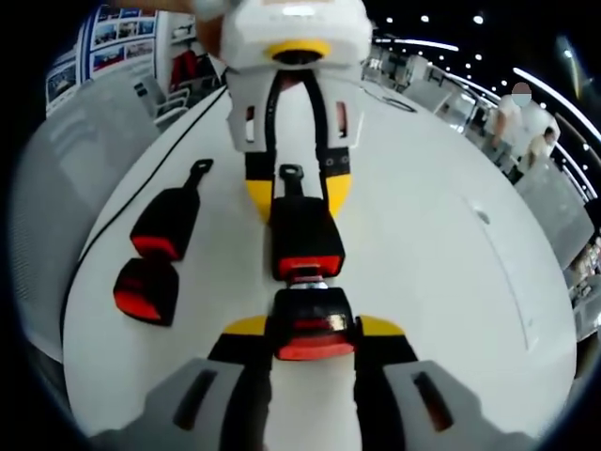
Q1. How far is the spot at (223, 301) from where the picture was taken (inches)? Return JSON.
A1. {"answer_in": 5.3}

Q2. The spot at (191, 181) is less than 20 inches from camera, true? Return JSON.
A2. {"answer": true}

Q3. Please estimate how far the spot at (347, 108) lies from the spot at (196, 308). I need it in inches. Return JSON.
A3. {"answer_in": 7.2}

